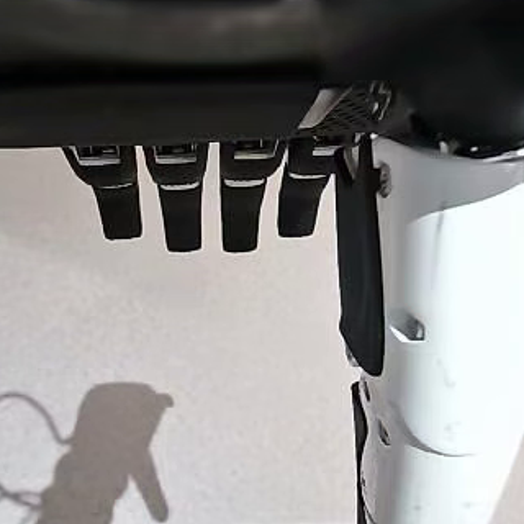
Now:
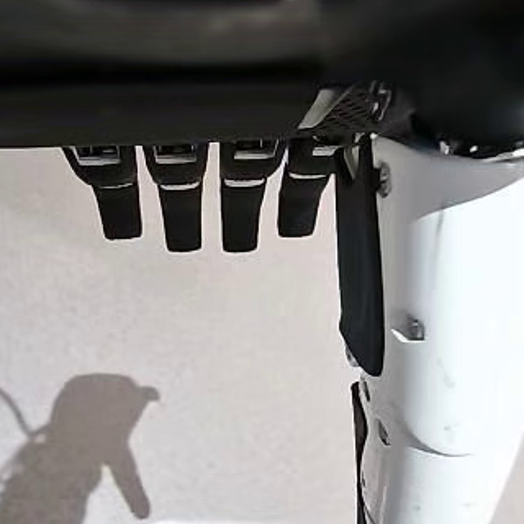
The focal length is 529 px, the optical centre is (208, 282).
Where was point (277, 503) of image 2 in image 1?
[300, 504]
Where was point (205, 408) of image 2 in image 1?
[224, 418]
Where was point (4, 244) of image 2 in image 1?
[18, 275]
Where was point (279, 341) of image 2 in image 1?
[290, 346]
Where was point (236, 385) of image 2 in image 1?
[252, 393]
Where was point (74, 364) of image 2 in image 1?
[95, 385]
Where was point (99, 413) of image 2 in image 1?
[122, 431]
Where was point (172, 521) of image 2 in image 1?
out of view
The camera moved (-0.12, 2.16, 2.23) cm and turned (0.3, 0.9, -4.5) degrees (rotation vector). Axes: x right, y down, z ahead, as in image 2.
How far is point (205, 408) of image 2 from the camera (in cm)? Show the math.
Same point in image 1: (224, 418)
Lens distortion: small
Without the rotation = (224, 418) rotated by (-0.3, -0.9, 4.5) degrees = (205, 421)
Disparity in y = 421 - 408 = 13 px
Pixels from centre = 421 - 282 = 139 px
Depth = (focal length * move down - pixels from centre * move ahead) / disparity = (529 * 2.16 - 139 * 2.23) / 13 = (1142.64 - 309.97) / 13 = 832.67 / 13 = 64.1 cm
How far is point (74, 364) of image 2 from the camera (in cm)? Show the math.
Same point in image 1: (95, 385)
Lens distortion: small
Without the rotation = (95, 385) rotated by (-0.3, -0.9, 4.5) degrees = (78, 379)
Disparity in y = 379 - 364 = 15 px
Pixels from centre = 379 - 282 = 97 px
Depth = (focal length * move down - pixels from centre * move ahead) / disparity = (529 * 2.16 - 97 * 2.23) / 15 = (1142.64 - 216.31) / 15 = 926.33 / 15 = 61.8 cm
